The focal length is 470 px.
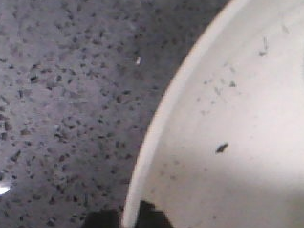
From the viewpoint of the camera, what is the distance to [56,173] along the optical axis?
16.0 cm

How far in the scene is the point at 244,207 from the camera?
0.158 meters

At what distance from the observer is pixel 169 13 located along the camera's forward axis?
0.164 metres

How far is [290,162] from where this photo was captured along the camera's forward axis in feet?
0.529

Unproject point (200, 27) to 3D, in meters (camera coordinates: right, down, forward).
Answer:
(0.017, -0.030, 0.165)

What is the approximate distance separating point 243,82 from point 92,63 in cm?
5.1

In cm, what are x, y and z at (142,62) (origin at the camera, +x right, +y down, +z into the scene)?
(-0.4, -1.8, 16.3)

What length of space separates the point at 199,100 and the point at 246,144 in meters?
0.023

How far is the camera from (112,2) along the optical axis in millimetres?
162

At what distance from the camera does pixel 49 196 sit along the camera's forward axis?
160mm

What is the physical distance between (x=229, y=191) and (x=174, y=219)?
0.071 ft

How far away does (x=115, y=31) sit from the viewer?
16.2 cm

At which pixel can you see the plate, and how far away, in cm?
(258,118), 15.6 cm

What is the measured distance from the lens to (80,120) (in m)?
0.161
